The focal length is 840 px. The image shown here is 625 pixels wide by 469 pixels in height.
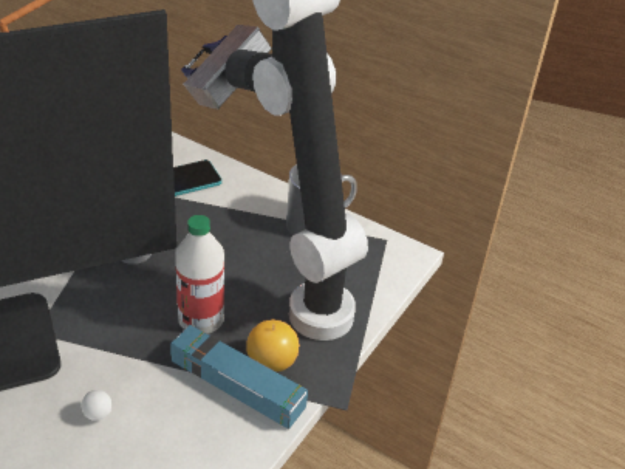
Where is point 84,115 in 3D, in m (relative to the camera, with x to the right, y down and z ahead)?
(-0.277, -0.145, 0.994)

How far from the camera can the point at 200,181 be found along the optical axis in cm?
148.8

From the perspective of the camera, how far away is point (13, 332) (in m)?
1.194

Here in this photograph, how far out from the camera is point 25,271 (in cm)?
111.3

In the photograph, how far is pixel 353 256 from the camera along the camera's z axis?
116.5cm

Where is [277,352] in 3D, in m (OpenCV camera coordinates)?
(-0.048, 0.159, 1.146)

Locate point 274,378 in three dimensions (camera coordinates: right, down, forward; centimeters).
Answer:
(-5.2, 19.3, 113.2)

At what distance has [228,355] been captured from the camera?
1.156 meters

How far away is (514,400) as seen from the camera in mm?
2396

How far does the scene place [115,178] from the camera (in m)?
1.074

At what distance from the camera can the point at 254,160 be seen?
1.889 meters

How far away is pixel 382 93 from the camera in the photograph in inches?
62.84
